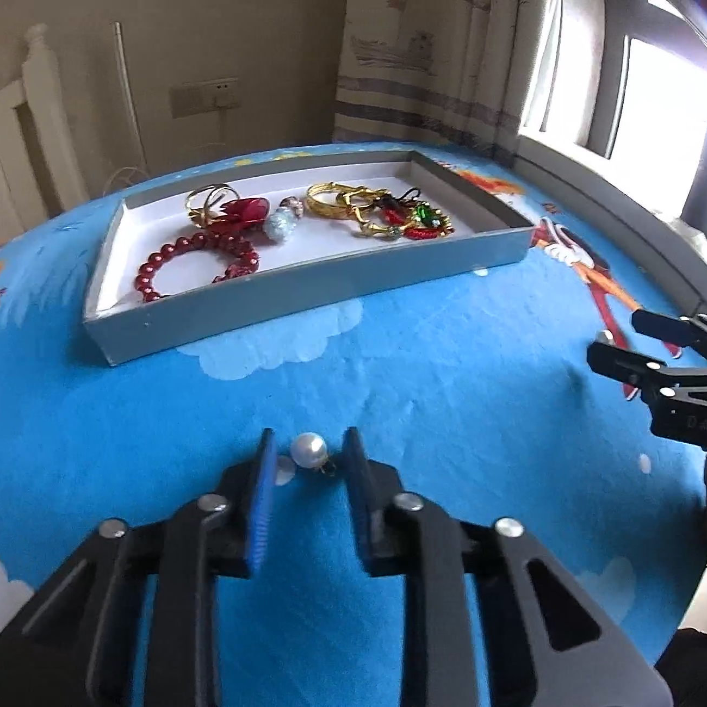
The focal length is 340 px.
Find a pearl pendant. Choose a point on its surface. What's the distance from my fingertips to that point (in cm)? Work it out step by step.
Where the fingertips would meet: at (310, 445), depth ~ 13.1 cm
Pearl pendant: at (307, 447), depth ~ 12.0 cm
Ahead = object depth - fingertip depth = 12.0 - 13.1 = -1.1 cm
Right of the fingertips ~ -0.1 cm
Down from the fingertips ~ -0.2 cm
Total distance = sqrt(ahead**2 + right**2 + down**2) = sqrt((-1.1)**2 + (-0.1)**2 + (-0.2)**2) = 1.1 cm
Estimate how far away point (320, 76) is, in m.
0.659
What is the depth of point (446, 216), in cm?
25.3
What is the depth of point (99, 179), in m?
0.644
